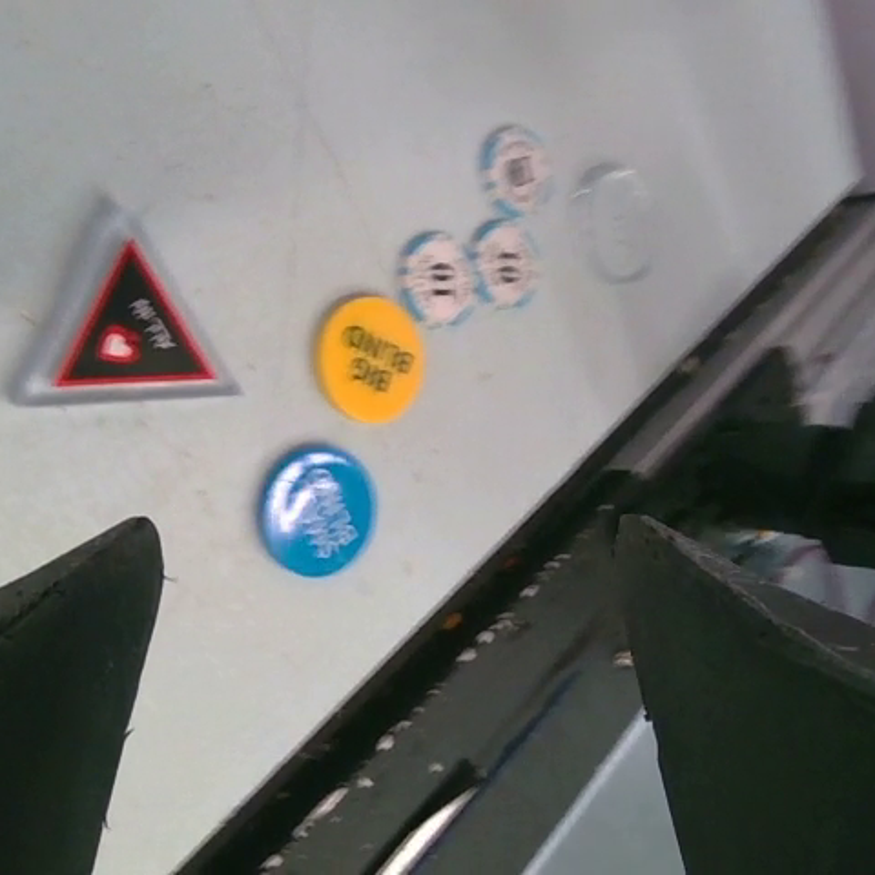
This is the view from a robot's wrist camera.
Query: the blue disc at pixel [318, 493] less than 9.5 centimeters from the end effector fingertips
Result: No.
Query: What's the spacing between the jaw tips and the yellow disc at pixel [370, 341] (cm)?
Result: 17 centimeters.
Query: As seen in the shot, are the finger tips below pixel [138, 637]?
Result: No.
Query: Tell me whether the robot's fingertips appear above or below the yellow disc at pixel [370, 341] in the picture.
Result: Below.
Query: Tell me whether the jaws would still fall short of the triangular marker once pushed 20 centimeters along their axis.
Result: No.
